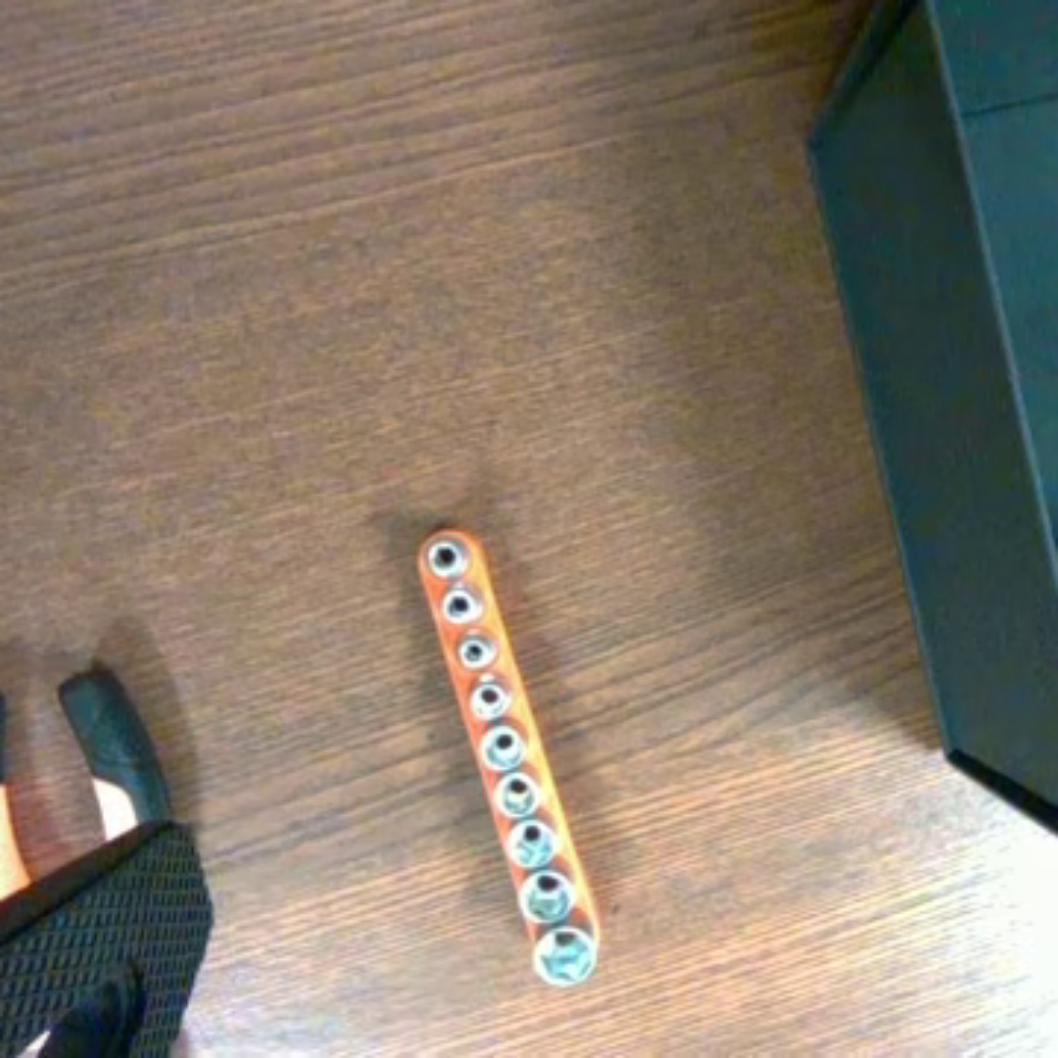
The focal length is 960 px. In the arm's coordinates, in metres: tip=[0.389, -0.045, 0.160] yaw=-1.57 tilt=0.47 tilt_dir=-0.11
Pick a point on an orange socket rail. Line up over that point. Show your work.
Orange socket rail: at (504, 756)
Where the gripper would land: (622, 659)
Gap right in the picture ≈ -0.030 m
Gap up in the picture ≈ -0.023 m
Picture right, in the arm's axes = (cos(yaw), sin(yaw)) = (cos(-1.57), sin(-1.57)) = (0.001, -1.000)
Picture up, in the arm's axes = (-sin(yaw), cos(yaw)) = (1.000, 0.001)
Move = gap right · picture right + gap up · picture up = -0.030 · (0.001, -1.000) + (-0.023) · (1.000, 0.001) = (-0.023, 0.030) m
Goal = tip + move = (0.389, -0.045) + (-0.023, 0.030) = (0.366, -0.015) m
Length of the move = √((-0.023)² + 0.030²) = 0.038 m
Already lined up (within 0.02 m)? 0.038 ≥ 0.02, so no
